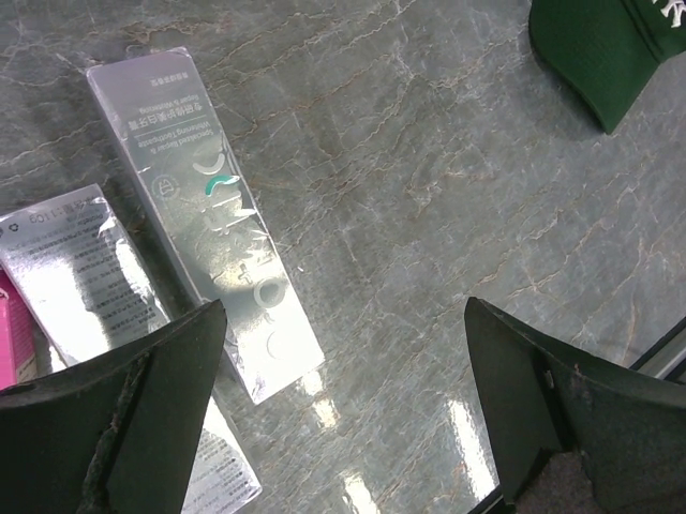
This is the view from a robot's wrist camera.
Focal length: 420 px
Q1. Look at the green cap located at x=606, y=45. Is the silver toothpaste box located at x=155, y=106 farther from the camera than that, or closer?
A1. closer

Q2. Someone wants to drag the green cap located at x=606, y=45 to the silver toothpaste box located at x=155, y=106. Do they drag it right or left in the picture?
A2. left

